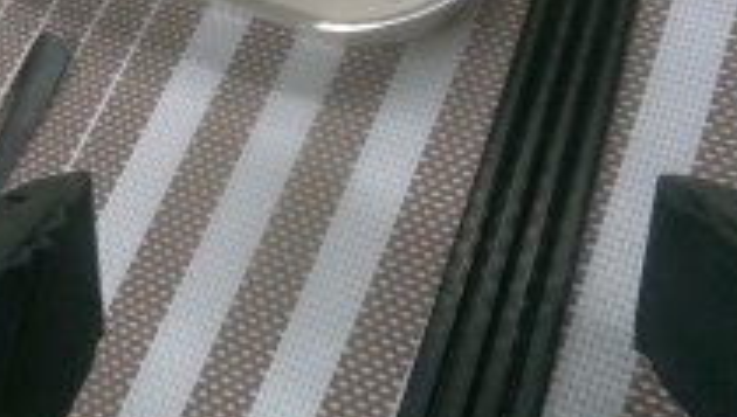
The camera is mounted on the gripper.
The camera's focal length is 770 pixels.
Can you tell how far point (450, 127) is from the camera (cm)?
14.7
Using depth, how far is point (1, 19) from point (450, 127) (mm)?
108
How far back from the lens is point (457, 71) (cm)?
15.1
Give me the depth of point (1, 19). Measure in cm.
17.0
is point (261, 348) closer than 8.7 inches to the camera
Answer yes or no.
Yes.
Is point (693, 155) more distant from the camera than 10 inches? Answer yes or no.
No.
